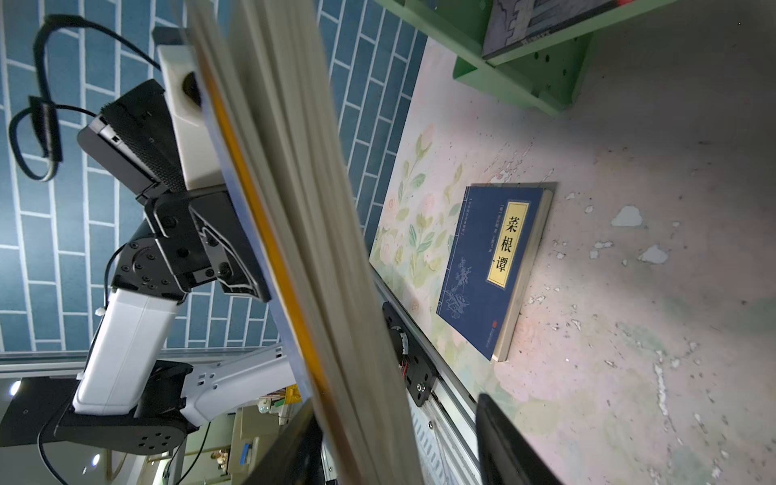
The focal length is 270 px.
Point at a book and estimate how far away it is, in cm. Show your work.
Pixel: (502, 218)
Opposite edges: (468, 340), (510, 187)
Size in the image = sqrt((510 - 468)^2 + (340 - 187)^2) = 159 px
True size: about 18.5 cm
Depth = focal length * true size / size in the image = 270 * 18.5 / 159 = 31.4 cm
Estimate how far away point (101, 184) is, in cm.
48.3
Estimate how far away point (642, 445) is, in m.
0.206
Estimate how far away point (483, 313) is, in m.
0.337
